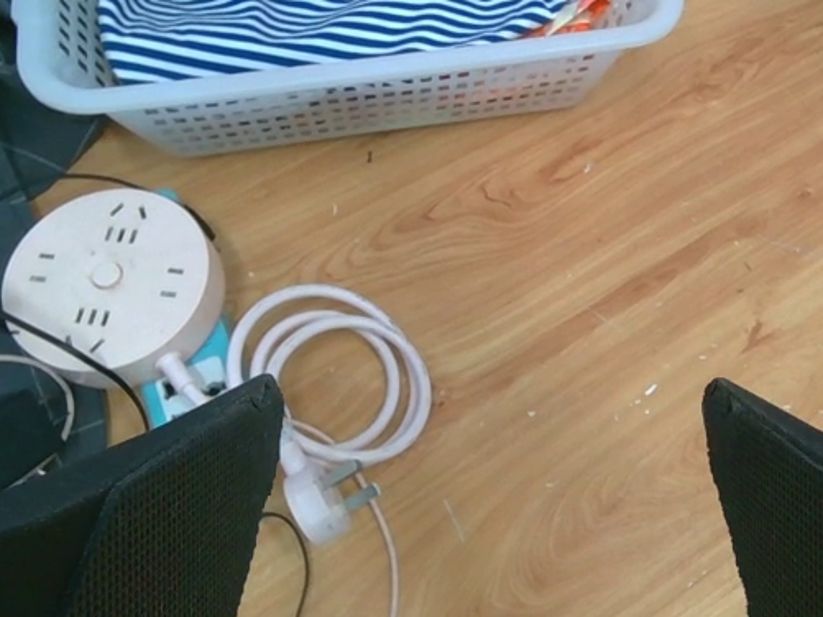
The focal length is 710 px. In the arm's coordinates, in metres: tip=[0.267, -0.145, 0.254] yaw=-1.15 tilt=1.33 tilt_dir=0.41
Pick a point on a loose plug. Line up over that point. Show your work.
Loose plug: at (319, 498)
Where the gripper would land: (471, 534)
Gap right in the image ≈ -0.071 m
Gap up in the image ≈ 0.009 m
Image right, in the arm's axes = (cos(yaw), sin(yaw)) = (cos(-1.15), sin(-1.15)) = (0.408, -0.913)
Image up, in the arm's axes = (-sin(yaw), cos(yaw)) = (0.913, 0.408)
Move = gap right × image right + gap up × image up = -0.071 × (0.408, -0.913) + 0.009 × (0.913, 0.408) = (-0.021, 0.068) m
New position = tip + move = (0.267, -0.145) + (-0.021, 0.068) = (0.246, -0.077) m
Length of the move = √((-0.021)² + 0.068²) = 0.071 m
Lined up before the move (within 0.02 m)? 0.071 ≥ 0.02, so no
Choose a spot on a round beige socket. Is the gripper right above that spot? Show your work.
Round beige socket: at (110, 283)
Where the gripper would land: (471, 534)
Gap right in the image ≈ -0.182 m
Gap up in the image ≈ 0.105 m
Image right, in the arm's axes = (cos(yaw), sin(yaw)) = (cos(-1.15), sin(-1.15)) = (0.408, -0.913)
Image up, in the arm's axes = (-sin(yaw), cos(yaw)) = (0.913, 0.408)
Move = gap right × image right + gap up × image up = -0.182 × (0.408, -0.913) + 0.105 × (0.913, 0.408) = (0.022, 0.209) m
New position = tip + move = (0.267, -0.145) + (0.022, 0.209) = (0.289, 0.064) m
Length of the move = √(0.022² + 0.209²) = 0.210 m
Lined up (within 0.02 m)? 0.210 ≥ 0.02, so no
